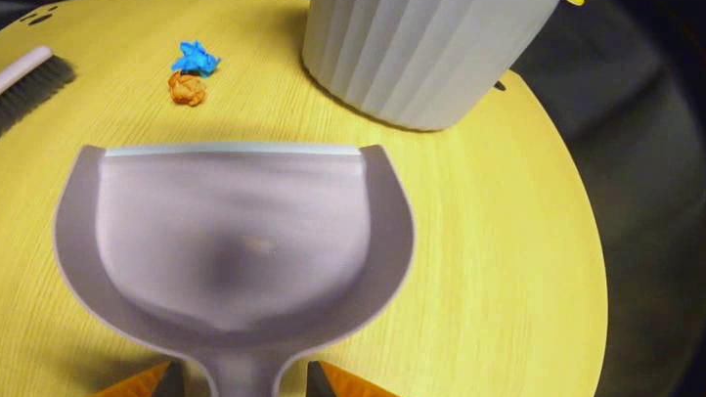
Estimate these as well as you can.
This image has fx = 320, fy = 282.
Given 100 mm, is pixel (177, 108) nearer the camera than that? Nope
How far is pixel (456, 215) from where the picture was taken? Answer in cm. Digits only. 24.5
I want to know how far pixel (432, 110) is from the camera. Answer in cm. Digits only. 25.3
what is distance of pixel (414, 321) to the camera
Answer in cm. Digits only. 18.4
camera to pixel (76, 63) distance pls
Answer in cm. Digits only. 21.8
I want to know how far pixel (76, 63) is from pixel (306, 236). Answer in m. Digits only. 0.339
